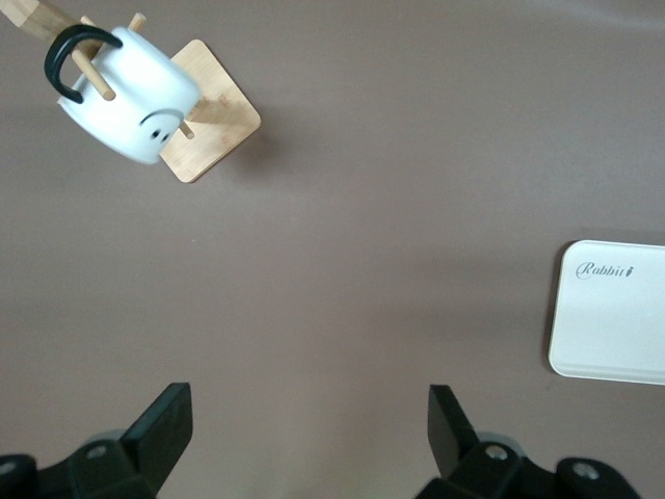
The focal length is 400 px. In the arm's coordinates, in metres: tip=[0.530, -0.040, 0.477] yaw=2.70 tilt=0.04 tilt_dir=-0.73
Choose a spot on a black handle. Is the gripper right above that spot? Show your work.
Black handle: pixel (73, 35)
Where the gripper would land: (340, 269)
Gap right in the picture ≈ -0.195 m
Gap up in the picture ≈ 0.222 m
Picture right, in the arm's axes = (cos(yaw), sin(yaw)) = (cos(2.70), sin(2.70)) = (-0.904, 0.427)
Picture up, in the arm's axes = (-sin(yaw), cos(yaw)) = (-0.427, -0.904)
Move = gap right × picture right + gap up × picture up = -0.195 × (-0.904, 0.427) + 0.222 × (-0.427, -0.904) = (0.081, -0.284) m
Goal = tip + move = (0.530, -0.040) + (0.081, -0.284) = (0.611, -0.324) m
Distance to move = √(0.081² + (-0.284)²) = 0.295 m
Lined up (within 0.02 m)? 0.295 ≥ 0.02, so no
